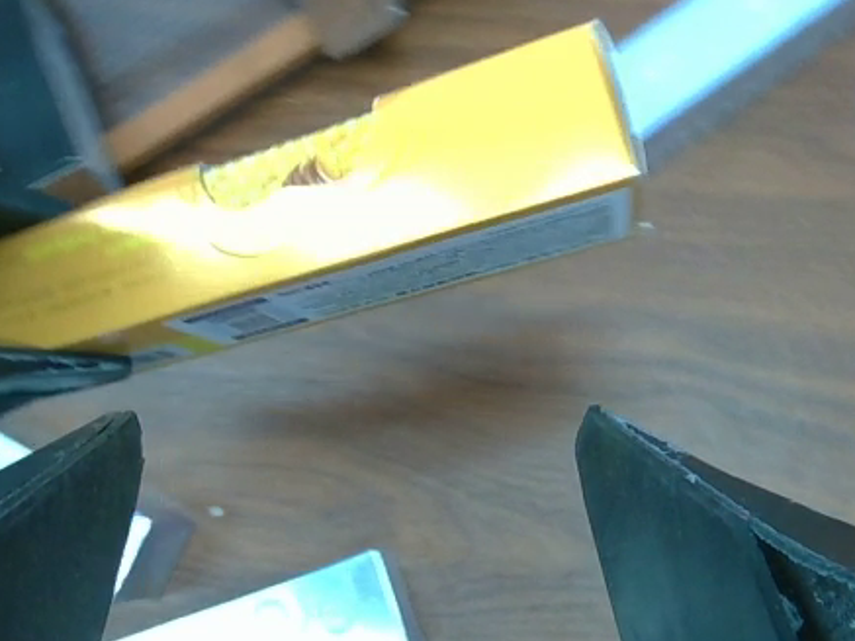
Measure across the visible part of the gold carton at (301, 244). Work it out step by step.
Physical span ≈ 4.8 cm
Opposite edges: (270, 148), (326, 317)
Apparent span = √((326 - 270)² + (317 - 148)²) = 178 px
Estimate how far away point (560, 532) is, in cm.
31.3
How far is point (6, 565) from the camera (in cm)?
9.4
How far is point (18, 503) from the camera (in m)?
0.098
